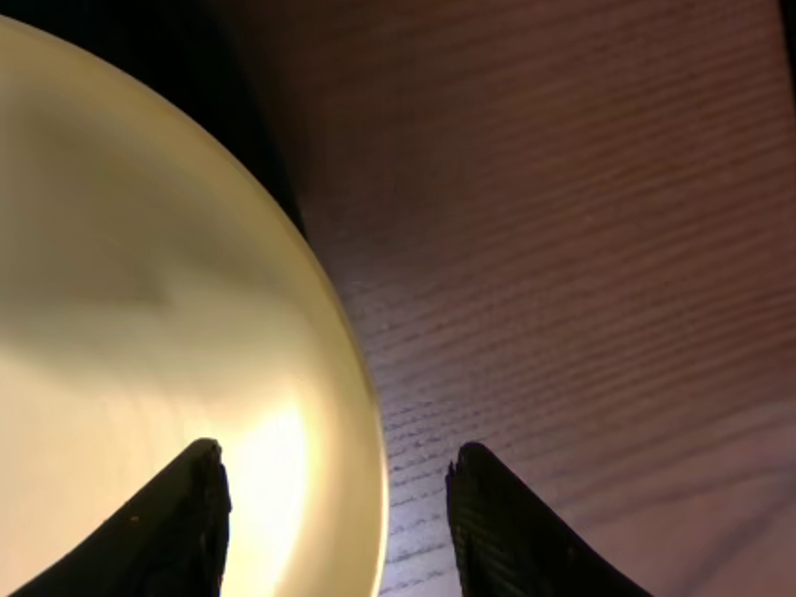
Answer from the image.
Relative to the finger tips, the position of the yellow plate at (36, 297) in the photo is higher.
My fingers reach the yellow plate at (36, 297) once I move 0.060 m to the left, 0.012 m up and 0.035 m forward.
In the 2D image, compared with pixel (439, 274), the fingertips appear lower.
